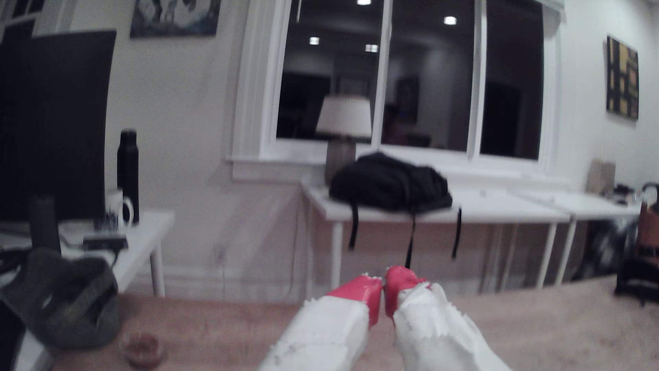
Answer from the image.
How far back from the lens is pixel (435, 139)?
Along the camera's viewing axis, pixel (435, 139) is 7.6 ft out.
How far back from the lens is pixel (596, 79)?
Along the camera's viewing axis, pixel (596, 79) is 8.0 ft out.
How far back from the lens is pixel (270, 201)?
Along the camera's viewing axis, pixel (270, 201) is 6.7 ft out.
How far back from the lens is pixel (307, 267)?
Along the camera's viewing axis, pixel (307, 267) is 7.1 ft out.
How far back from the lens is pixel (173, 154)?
Along the camera's viewing axis, pixel (173, 154) is 6.2 ft out.
